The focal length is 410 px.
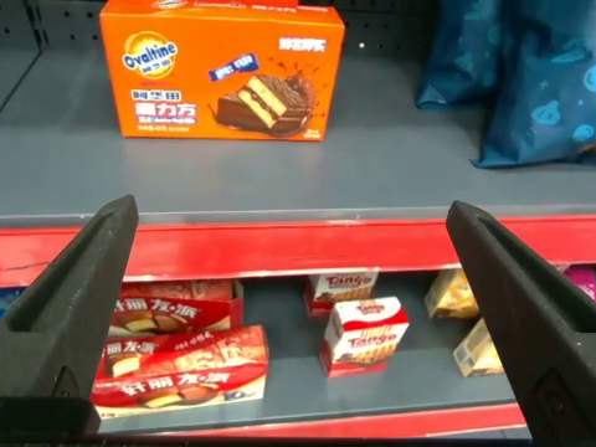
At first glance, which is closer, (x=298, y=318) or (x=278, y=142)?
(x=278, y=142)

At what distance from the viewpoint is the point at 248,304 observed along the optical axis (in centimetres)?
70.4

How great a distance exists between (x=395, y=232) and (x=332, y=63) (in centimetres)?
14.5

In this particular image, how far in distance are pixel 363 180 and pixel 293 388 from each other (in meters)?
0.41

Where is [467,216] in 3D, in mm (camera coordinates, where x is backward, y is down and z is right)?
(-117, -2, 47)

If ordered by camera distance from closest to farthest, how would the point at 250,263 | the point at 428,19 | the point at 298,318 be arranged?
the point at 250,263
the point at 428,19
the point at 298,318

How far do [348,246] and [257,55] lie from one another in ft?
0.54

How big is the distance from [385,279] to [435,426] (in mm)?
251

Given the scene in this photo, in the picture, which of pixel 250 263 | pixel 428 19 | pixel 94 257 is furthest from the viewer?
pixel 428 19

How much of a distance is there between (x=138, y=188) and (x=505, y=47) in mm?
351

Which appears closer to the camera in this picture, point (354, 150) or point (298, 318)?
point (354, 150)

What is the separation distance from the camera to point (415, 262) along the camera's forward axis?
0.33 meters

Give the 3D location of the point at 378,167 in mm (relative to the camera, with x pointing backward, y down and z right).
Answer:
(-353, -48, 68)

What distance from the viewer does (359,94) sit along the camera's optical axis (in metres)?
0.45

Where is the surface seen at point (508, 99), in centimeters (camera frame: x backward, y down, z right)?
(-36.1, -10.6, 17.9)

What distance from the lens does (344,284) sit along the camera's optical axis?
2.210 ft

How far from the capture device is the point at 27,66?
41.1cm

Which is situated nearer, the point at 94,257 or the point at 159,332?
the point at 94,257

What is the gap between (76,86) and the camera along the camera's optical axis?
1.291ft

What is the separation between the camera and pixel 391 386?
2.117 feet

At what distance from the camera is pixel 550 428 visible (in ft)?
0.28

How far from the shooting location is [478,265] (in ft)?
0.36

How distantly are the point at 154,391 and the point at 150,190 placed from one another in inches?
13.74
